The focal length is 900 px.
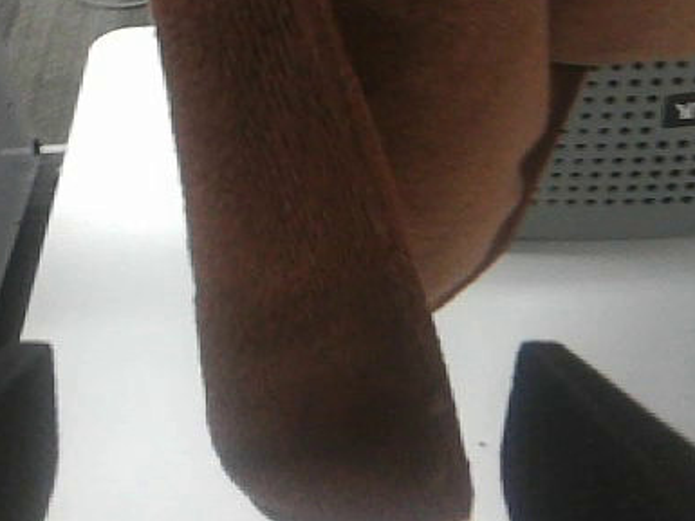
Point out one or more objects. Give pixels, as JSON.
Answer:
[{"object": "towel", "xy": [316, 134]}]

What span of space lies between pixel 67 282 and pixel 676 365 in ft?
1.064

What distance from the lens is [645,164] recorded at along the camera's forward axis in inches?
19.06

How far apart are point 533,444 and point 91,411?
37.6 cm

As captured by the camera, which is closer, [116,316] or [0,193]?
[116,316]

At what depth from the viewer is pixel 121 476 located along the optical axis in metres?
0.433

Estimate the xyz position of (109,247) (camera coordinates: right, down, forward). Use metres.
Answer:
(-0.140, -0.007, 0.524)

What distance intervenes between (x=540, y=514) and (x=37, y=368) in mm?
62

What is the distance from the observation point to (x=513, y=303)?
0.490 meters

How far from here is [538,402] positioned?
0.111 m

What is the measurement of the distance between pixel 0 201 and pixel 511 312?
0.794 metres

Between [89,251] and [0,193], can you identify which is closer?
[89,251]

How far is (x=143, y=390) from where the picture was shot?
0.462 m

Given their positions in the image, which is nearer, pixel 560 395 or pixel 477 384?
pixel 560 395

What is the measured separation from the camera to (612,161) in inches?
19.09

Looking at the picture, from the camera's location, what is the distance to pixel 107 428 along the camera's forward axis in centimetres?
44.9

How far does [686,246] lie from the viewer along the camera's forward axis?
513mm

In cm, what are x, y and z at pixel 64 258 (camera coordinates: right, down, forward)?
(-16.6, -0.1, 52.1)
